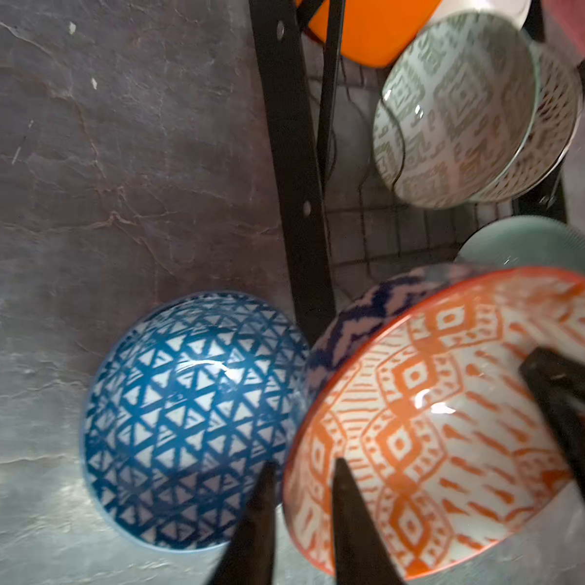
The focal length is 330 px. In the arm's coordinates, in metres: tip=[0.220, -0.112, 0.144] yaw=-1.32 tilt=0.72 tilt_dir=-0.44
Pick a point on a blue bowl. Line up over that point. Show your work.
Blue bowl: pixel (190, 421)
Where the gripper would land: (210, 400)
Error right in the image ≈ -0.011 m
Error up in the image ≈ -0.010 m
Image right, in the arm's axes = (cos(yaw), sin(yaw)) = (cos(-1.32), sin(-1.32)) = (0.248, -0.969)
Image up, in the arm's axes = (-sin(yaw), cos(yaw)) = (0.969, 0.248)
Move = error right · image right + error up · image up = -0.011 · (0.248, -0.969) + (-0.010) · (0.969, 0.248) = (-0.012, 0.008) m
Goal = tip + move = (0.220, -0.112) + (-0.012, 0.008) = (0.208, -0.104) m
Length of the move = √((-0.012)² + 0.008²) = 0.014 m
Lined up before the move (within 0.02 m)? 0.014 < 0.02, so yes
